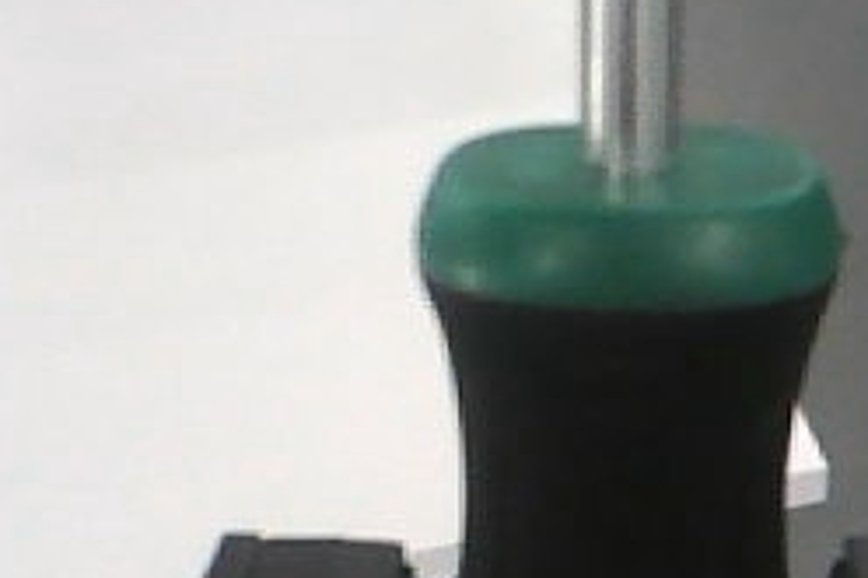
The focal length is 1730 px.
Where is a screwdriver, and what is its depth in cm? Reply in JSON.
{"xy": [624, 267], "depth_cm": 9.7}
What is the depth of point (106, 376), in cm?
78.9
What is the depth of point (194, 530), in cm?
70.9
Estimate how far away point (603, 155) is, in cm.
10.3
